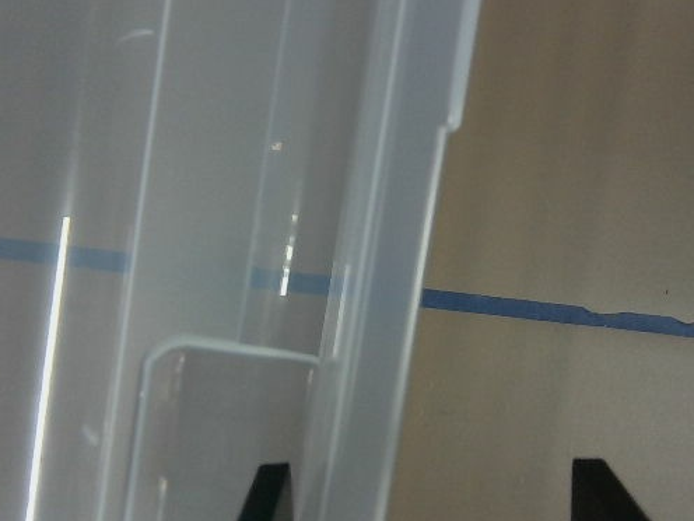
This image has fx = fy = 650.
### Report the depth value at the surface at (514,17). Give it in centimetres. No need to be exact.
32

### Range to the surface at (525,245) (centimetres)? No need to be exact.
34

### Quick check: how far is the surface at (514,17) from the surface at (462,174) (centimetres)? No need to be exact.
8

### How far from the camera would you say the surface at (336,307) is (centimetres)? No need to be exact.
32

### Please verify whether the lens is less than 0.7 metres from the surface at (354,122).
yes

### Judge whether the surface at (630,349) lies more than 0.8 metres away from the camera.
no

